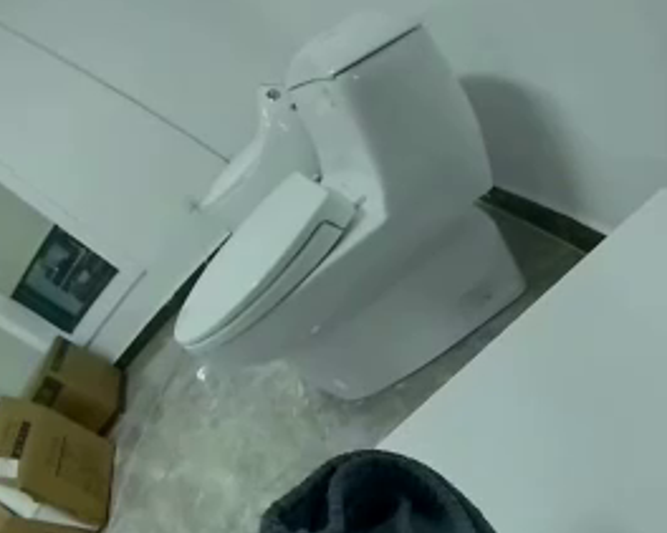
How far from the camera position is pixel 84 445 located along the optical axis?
1582mm

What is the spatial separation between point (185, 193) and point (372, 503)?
8.182 ft

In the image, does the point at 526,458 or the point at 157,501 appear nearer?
the point at 526,458

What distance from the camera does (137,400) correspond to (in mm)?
1959

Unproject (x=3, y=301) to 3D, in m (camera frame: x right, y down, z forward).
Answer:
(-2.375, 0.070, 2.350)

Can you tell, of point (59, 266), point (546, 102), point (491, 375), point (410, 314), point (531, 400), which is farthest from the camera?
point (59, 266)

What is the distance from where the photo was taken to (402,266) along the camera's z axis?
771 millimetres

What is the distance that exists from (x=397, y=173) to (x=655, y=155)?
40.3 cm

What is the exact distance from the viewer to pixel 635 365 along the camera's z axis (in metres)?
0.169

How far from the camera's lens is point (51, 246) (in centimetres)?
235.8

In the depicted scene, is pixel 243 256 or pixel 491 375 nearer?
pixel 491 375

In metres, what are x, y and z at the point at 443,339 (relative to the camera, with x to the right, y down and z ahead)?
(0.265, 0.167, 0.890)

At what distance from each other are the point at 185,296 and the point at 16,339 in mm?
1349

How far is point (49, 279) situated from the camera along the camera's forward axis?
2416 millimetres

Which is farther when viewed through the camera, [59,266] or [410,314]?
[59,266]

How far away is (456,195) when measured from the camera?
27.07 inches

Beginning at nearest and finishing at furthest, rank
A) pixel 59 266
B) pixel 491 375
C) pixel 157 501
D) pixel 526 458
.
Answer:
pixel 526 458 → pixel 491 375 → pixel 157 501 → pixel 59 266

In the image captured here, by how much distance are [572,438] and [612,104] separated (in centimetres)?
59.1

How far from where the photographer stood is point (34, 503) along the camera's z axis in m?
1.133

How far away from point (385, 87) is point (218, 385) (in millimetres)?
1271

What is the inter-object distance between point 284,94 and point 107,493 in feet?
6.252

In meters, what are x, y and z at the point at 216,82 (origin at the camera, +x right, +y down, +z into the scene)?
(-0.646, -1.063, 2.194)

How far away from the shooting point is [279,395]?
1.185 metres
